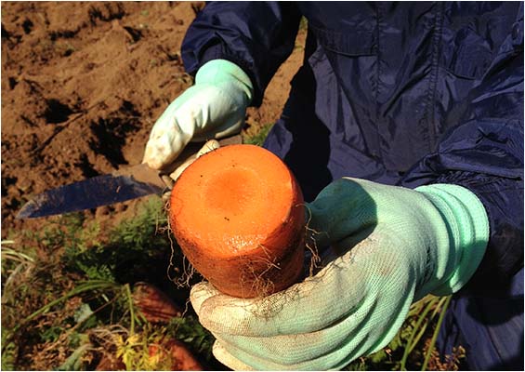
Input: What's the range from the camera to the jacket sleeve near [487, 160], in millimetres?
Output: It's about 555 mm away.
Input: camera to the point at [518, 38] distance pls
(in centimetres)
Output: Approximately 57.8 cm.
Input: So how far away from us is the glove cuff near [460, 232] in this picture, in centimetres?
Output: Looks like 54.6 cm.
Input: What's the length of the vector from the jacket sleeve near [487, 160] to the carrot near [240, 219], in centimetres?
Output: 20.0 cm
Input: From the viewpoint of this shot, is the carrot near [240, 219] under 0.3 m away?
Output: no
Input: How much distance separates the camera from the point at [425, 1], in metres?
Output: It's roughly 0.653 m from the lens.
